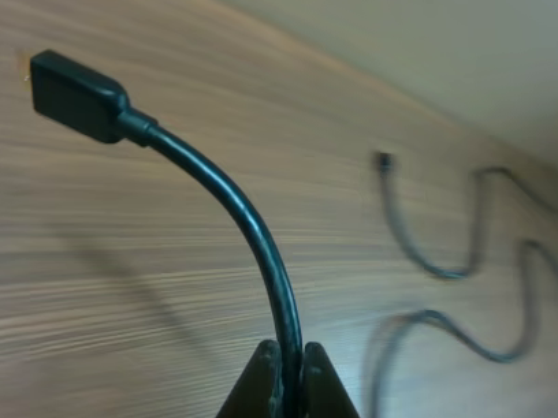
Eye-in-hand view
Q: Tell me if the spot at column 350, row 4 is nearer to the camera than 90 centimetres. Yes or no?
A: yes
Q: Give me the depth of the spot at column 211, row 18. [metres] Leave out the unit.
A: 0.360
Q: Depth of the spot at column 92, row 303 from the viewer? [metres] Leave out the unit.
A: 0.205
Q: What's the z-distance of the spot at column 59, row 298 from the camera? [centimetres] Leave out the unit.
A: 19.7
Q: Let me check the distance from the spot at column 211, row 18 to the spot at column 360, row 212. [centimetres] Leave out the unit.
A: 20.1
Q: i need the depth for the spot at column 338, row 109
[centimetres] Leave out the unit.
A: 42.9
